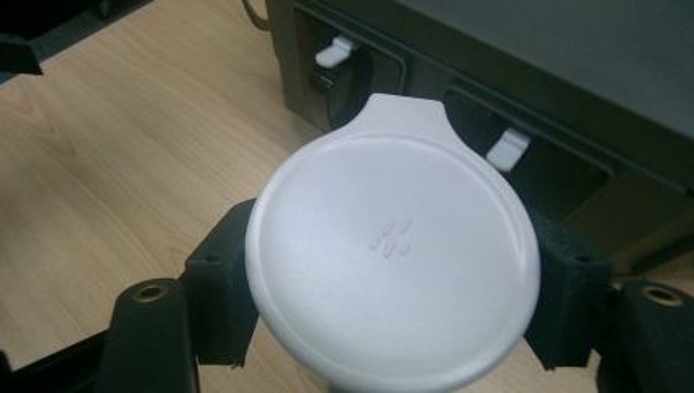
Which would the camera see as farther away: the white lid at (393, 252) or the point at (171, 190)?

the point at (171, 190)

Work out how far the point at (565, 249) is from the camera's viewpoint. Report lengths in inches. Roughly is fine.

about 3 inches

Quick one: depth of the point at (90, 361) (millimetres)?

about 67 millimetres

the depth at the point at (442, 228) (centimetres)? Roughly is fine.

about 9 centimetres

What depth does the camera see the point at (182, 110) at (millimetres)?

about 411 millimetres

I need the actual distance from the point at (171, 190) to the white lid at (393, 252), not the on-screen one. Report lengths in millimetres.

about 334 millimetres

